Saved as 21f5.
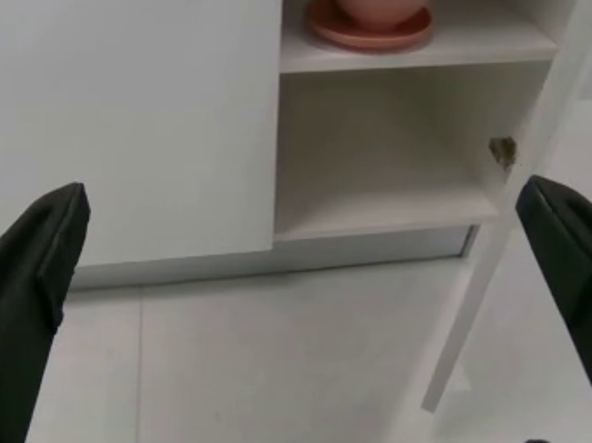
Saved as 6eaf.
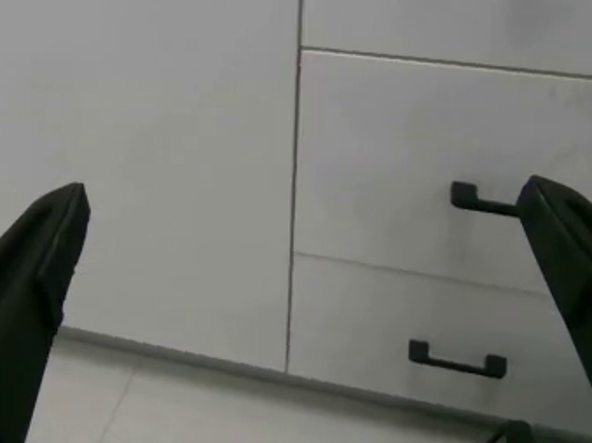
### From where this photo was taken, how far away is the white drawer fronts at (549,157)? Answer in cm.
About 44.5 centimetres

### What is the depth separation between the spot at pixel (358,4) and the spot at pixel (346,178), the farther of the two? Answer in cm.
About 8.7 centimetres

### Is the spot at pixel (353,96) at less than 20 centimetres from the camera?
No

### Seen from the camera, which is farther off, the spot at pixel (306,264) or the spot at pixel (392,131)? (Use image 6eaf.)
The spot at pixel (306,264)

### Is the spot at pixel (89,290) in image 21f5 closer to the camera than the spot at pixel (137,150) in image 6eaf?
No

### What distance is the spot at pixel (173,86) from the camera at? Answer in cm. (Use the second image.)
About 47.0 centimetres

